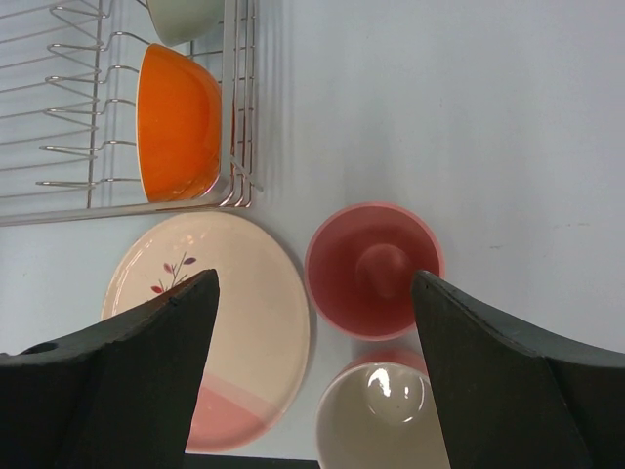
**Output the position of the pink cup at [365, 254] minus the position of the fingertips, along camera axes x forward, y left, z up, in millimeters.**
165, -41, 2

